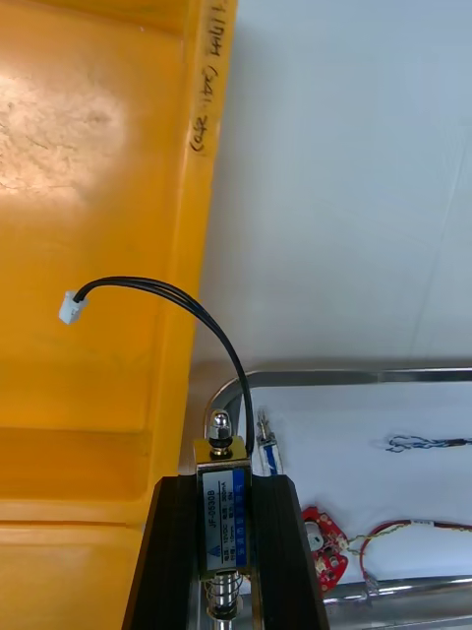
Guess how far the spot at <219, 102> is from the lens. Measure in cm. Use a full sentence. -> Measured from the camera, the spot at <219, 102> is 18.0 cm away.
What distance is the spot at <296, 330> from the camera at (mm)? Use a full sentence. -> In camera coordinates, the spot at <296, 330> has a depth of 289 mm.
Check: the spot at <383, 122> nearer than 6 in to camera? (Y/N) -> N
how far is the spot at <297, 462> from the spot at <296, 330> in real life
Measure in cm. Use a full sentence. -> distance from the spot at <296, 330> to the spot at <297, 462> is roughly 11.4 cm
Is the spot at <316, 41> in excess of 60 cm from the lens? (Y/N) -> N
